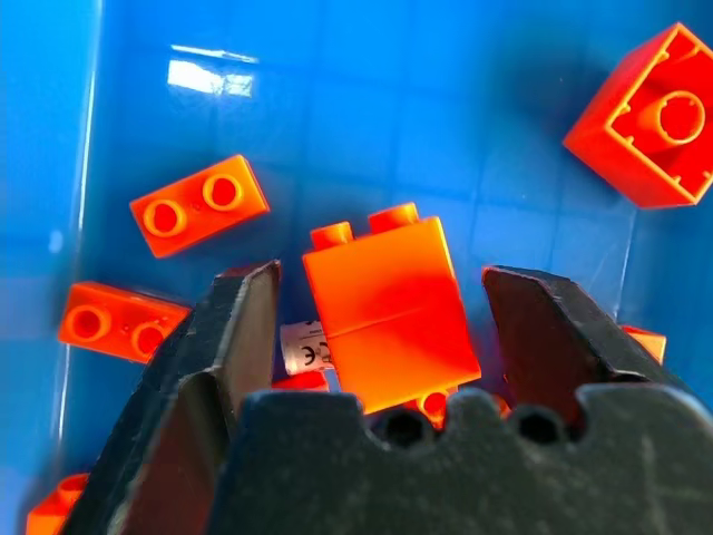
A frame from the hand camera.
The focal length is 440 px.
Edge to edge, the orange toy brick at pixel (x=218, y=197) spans 15 millimeters.
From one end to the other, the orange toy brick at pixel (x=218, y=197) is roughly 29 millimeters.
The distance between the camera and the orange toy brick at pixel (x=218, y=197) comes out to 105 millimeters.
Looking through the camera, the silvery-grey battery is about 114 millimeters away.
